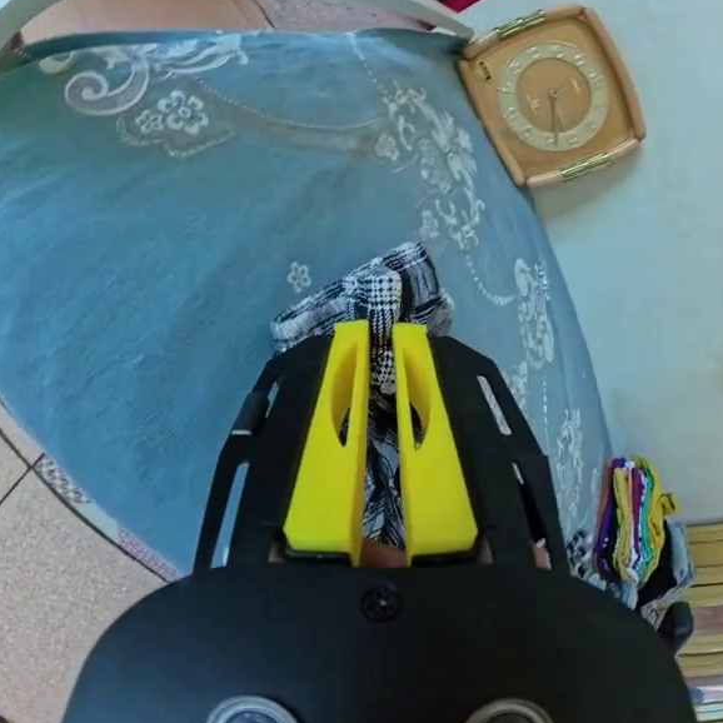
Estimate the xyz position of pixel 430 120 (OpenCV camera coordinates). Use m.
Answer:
(0.112, -0.402, 0.497)

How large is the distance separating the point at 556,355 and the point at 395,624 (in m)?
0.874

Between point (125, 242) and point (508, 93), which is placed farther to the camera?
point (508, 93)

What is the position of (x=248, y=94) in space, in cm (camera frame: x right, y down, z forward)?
(-10.5, -23.4, 24.8)

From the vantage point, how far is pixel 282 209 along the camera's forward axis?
0.881 ft

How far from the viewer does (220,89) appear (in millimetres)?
229

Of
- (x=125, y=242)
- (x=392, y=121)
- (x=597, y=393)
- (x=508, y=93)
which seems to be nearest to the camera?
(x=125, y=242)

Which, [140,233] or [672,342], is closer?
[140,233]

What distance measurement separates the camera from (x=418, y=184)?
1.427ft

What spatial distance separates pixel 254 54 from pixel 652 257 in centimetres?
107.1

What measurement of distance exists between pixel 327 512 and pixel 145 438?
6.46 inches

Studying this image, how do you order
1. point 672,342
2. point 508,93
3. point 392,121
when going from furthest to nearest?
point 672,342
point 508,93
point 392,121

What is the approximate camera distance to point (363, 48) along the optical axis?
0.380 metres

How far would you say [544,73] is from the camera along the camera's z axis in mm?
577

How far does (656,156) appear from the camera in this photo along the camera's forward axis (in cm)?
59.9

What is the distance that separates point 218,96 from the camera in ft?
0.745

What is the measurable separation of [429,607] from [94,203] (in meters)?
0.246

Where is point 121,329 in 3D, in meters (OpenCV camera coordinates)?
(-0.138, -0.016, 0.176)

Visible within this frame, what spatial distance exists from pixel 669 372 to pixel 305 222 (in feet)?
4.289

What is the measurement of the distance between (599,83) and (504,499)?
979 mm

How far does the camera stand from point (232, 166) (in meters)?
0.236

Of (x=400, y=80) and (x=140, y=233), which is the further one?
(x=400, y=80)

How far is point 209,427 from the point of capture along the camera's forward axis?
0.211 m
